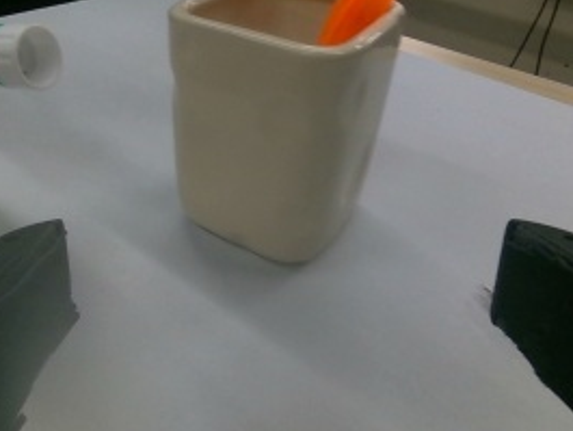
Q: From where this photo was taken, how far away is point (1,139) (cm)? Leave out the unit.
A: 28.6
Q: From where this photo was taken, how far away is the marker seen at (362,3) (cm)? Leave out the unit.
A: 18.9
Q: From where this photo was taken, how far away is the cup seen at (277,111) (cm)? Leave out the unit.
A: 17.1
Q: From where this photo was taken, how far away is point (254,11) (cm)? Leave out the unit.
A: 22.7
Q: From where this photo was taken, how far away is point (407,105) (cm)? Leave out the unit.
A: 37.1
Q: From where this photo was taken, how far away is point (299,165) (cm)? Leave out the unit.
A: 18.2
